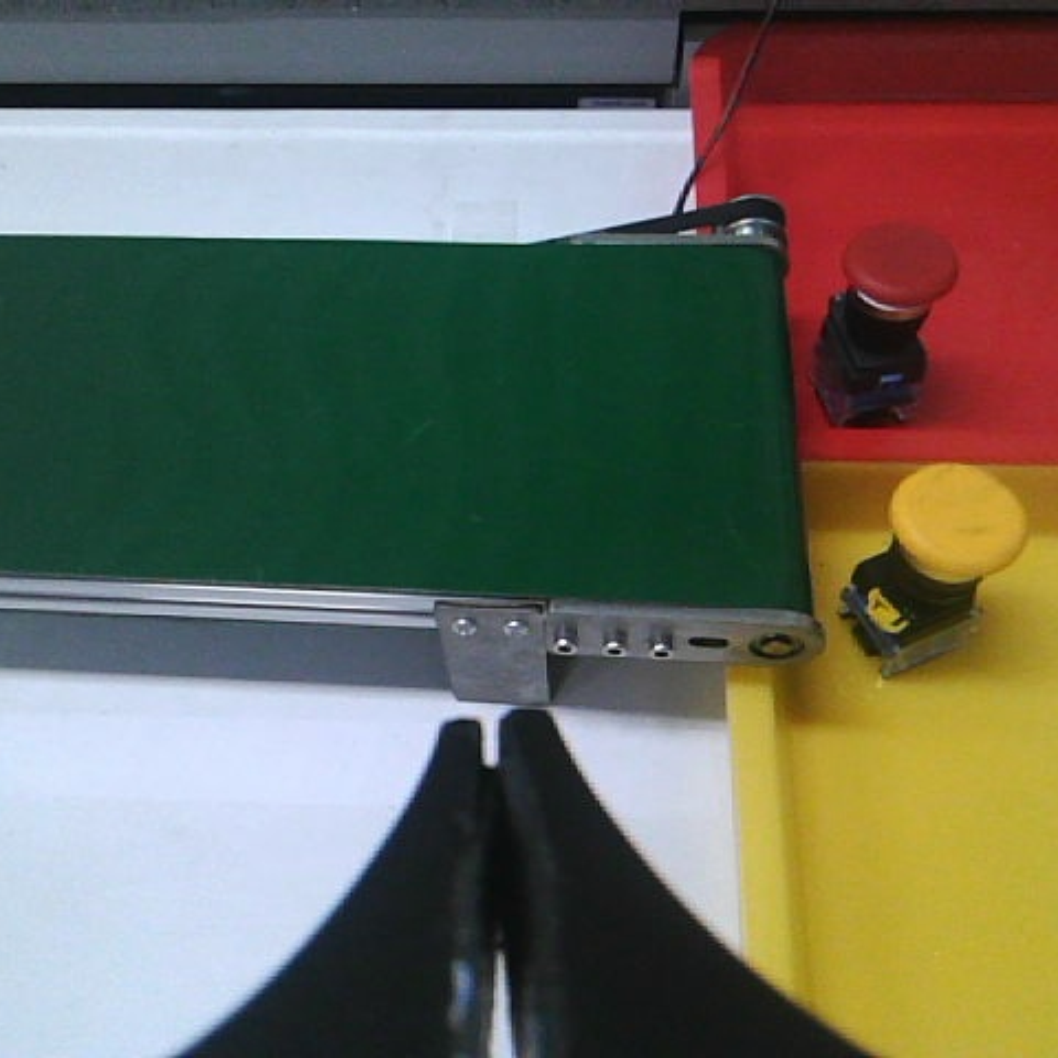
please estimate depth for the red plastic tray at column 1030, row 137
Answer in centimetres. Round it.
about 52 cm
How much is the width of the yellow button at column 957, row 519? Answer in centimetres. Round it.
about 4 cm
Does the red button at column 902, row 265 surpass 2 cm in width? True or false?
true
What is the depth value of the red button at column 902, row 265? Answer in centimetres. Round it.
about 37 cm
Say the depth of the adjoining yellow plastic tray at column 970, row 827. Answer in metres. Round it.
about 0.34 m
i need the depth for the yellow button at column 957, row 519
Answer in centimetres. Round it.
about 32 cm
